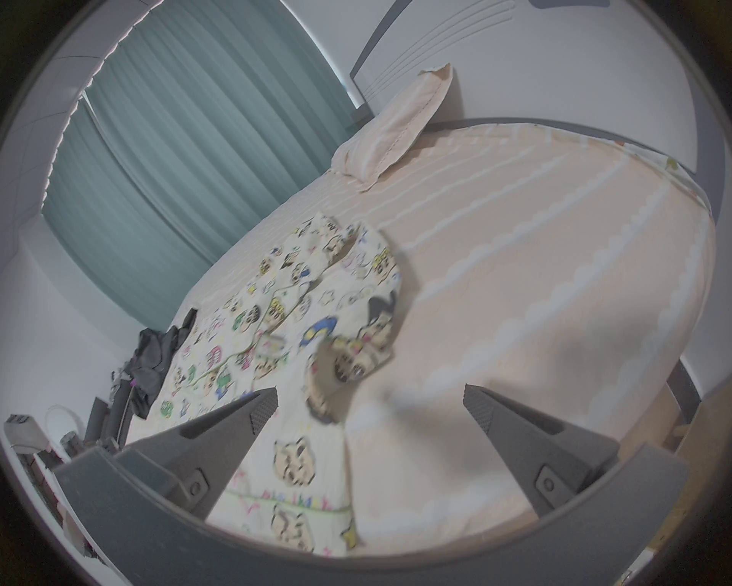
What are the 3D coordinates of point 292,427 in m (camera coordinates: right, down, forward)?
(-0.060, 0.110, 0.138)

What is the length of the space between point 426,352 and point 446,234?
13.9 centimetres

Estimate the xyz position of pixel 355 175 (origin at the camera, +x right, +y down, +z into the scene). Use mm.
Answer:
(-29, -335, 513)

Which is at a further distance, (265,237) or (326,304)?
(265,237)

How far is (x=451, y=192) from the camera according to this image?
26.2 centimetres

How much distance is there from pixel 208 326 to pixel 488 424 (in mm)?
596

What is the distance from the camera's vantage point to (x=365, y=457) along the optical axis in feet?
0.366

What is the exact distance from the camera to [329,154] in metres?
1.350

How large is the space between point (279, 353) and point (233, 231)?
1.701m

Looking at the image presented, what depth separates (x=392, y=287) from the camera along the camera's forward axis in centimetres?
16.3

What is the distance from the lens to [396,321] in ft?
0.568

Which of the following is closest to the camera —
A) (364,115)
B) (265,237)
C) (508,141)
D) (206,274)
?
(508,141)

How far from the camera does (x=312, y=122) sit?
3.807 ft

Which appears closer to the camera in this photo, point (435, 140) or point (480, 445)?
point (480, 445)

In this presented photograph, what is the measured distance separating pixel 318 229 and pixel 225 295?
401 mm

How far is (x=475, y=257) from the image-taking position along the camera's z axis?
0.171 meters

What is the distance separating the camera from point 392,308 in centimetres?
16.1

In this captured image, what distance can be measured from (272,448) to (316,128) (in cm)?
176.1

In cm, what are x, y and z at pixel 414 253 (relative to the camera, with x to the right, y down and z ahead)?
(5.7, -4.6, 21.9)

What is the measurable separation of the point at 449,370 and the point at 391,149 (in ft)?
1.719

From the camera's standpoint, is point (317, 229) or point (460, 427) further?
point (317, 229)

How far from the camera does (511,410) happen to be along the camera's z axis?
0.187 feet

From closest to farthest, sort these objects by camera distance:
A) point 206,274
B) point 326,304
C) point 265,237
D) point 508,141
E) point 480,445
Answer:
1. point 480,445
2. point 326,304
3. point 508,141
4. point 265,237
5. point 206,274
